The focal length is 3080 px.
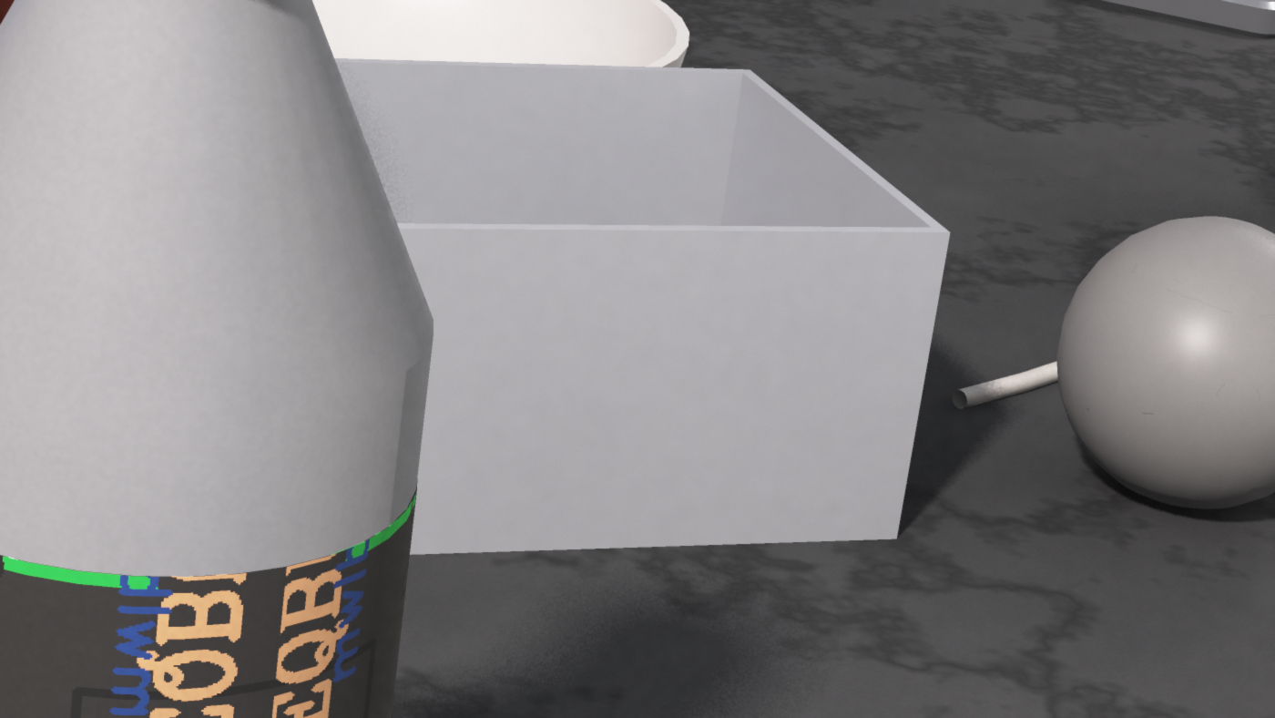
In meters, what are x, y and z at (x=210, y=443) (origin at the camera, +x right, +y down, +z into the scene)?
(-0.040, 0.008, 0.286)

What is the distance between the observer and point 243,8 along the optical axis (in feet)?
0.94

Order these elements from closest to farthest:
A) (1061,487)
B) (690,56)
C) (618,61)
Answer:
1. (1061,487)
2. (618,61)
3. (690,56)

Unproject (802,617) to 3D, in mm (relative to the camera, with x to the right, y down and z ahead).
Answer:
(29, 45, 535)

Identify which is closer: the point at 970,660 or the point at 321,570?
the point at 321,570

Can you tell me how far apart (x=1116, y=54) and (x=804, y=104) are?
0.14 metres

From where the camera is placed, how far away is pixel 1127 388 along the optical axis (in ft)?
1.90

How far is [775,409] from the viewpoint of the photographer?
552 millimetres

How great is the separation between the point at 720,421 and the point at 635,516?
0.02 meters

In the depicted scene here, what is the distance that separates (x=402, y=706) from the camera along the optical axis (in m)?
0.48

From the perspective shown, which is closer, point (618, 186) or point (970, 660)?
point (970, 660)

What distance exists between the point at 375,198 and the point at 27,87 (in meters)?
0.04

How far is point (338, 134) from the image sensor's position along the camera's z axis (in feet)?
0.97

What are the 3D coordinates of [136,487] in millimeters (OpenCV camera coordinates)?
(-46, 12, 285)

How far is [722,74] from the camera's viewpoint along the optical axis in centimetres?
63.0

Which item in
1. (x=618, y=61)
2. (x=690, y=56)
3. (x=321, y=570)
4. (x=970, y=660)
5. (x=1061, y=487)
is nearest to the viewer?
(x=321, y=570)

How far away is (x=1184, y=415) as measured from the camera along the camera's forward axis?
1.882 ft

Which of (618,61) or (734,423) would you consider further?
(618,61)

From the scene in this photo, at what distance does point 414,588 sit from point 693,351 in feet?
0.21

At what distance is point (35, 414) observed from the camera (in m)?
0.28

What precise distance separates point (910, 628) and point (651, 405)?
0.196 ft

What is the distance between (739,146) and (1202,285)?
0.11 meters

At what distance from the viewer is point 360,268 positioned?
29.6cm
